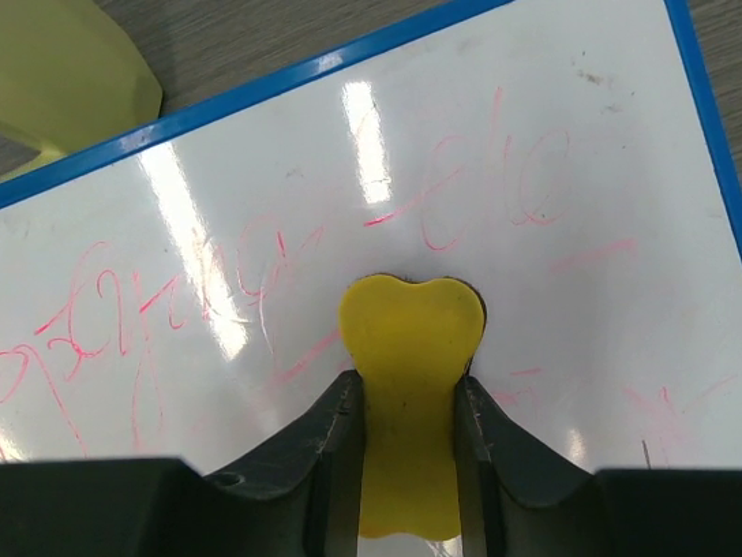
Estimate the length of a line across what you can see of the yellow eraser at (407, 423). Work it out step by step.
Actual size ≈ 6.6 cm
Edges: (403, 531), (413, 283)
Apparent size = √((413 − 403)² + (531 − 283)²) = 248 px
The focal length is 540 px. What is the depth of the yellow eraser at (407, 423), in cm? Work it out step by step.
Depth = focal length × actual size / apparent size = 540 × 6.6 / 248 = 14.4 cm
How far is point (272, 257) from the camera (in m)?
0.15
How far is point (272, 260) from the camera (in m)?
0.15
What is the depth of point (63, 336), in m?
0.16
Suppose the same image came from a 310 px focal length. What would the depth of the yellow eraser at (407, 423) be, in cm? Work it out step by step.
Depth = focal length × actual size / apparent size = 310 × 6.6 / 248 = 8.2 cm
